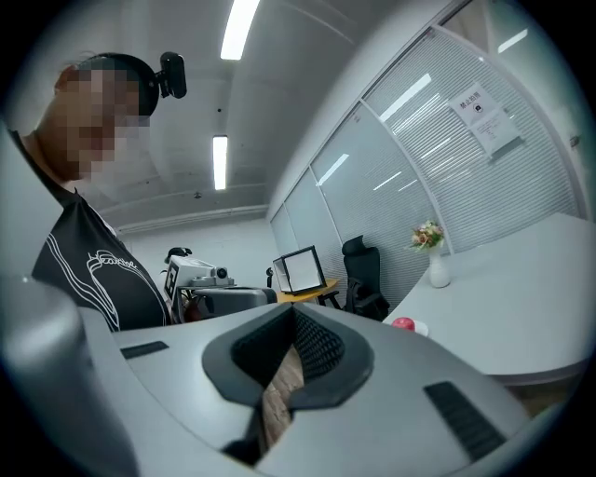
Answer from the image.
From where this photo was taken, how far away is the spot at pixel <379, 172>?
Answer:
Maybe 116.0 cm.
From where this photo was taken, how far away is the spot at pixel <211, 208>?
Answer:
Maybe 354.5 cm.
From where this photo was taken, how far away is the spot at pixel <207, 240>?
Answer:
Maybe 331.0 cm.
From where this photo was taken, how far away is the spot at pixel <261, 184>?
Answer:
Maybe 344.1 cm.
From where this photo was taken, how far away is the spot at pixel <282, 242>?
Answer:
Maybe 343.7 cm.
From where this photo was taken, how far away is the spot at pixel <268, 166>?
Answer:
Maybe 327.6 cm.
